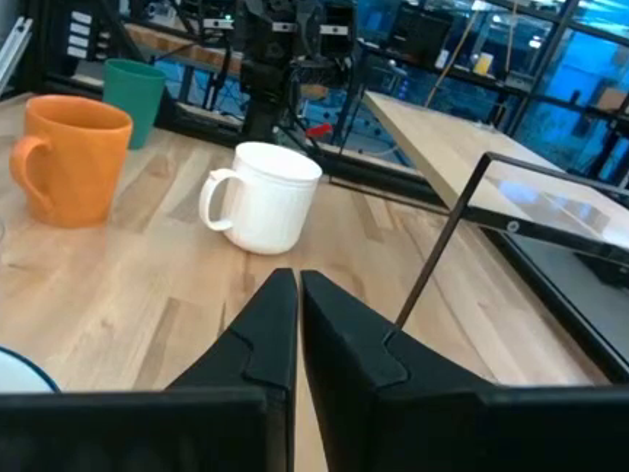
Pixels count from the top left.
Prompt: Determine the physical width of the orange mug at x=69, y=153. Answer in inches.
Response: 3

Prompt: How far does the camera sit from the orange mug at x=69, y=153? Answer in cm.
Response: 38

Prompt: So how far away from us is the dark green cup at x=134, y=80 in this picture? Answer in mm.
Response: 575

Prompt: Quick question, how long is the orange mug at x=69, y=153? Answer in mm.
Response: 120

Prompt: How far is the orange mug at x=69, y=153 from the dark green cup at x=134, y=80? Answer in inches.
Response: 9

